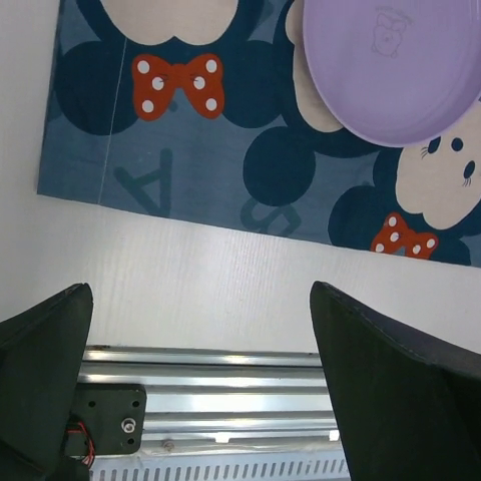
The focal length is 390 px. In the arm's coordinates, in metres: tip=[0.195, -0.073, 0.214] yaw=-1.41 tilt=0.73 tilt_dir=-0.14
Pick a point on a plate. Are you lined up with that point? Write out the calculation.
Plate: at (398, 67)
Spot straight below the gripper: (142, 223)
Offset right in the image ≈ 0.237 m
Offset up in the image ≈ 0.139 m
Image right, in the arm's axes = (cos(yaw), sin(yaw)) = (cos(-1.41), sin(-1.41)) = (0.160, -0.987)
Image up, in the arm's axes = (-sin(yaw), cos(yaw)) = (0.987, 0.160)
Move = offset right * image right + offset up * image up = 0.237 * (0.160, -0.987) + 0.139 * (0.987, 0.160) = (0.175, -0.212) m
Target = tip + move = (0.195, -0.073) + (0.175, -0.212) = (0.370, -0.285) m
Length of the move = sqrt(0.175^2 + (-0.212)^2) = 0.275 m
Lined up (within 0.02 m)? 0.275 >= 0.02, so no
